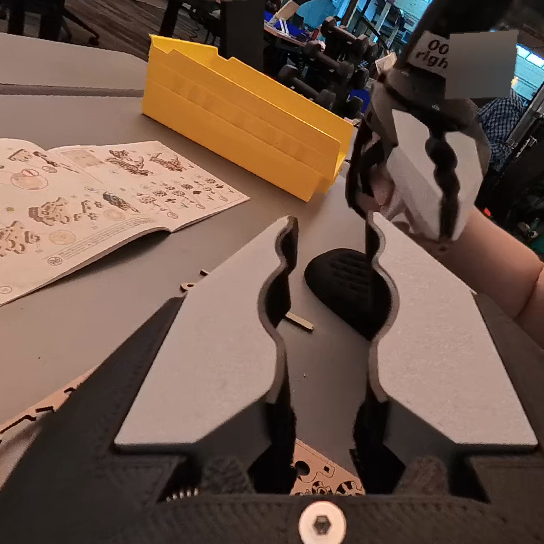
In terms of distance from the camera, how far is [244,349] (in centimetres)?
8.3

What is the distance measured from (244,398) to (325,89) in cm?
115.3

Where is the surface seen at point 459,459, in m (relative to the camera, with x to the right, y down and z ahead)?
(0.030, 0.030, 0.060)

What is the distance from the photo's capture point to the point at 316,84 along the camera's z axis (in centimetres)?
116.3

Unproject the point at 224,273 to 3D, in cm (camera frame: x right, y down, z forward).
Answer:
(-1.1, 0.0, 10.6)

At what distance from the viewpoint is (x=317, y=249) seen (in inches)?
18.22

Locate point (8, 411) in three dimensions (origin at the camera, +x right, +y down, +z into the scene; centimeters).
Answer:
(-11.6, 6.2, 20.5)

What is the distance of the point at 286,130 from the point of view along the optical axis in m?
0.525

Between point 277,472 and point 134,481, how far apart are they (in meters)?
0.176

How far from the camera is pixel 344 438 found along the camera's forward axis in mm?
259

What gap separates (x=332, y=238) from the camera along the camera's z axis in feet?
1.666

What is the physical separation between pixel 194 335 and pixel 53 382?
168mm

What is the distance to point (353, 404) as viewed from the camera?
28.6 cm

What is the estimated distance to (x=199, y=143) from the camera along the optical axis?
578mm

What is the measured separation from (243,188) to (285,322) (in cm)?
24.4

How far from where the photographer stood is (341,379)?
30.3cm
